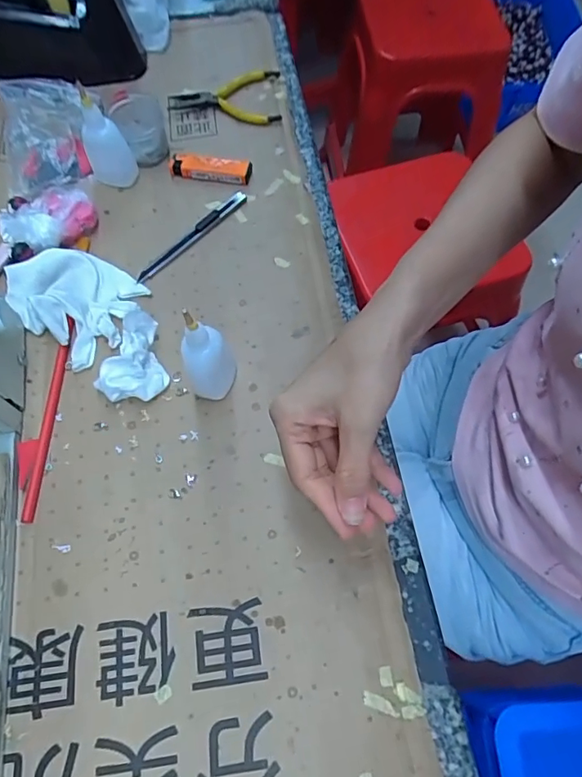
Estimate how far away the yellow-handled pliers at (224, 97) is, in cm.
54.1
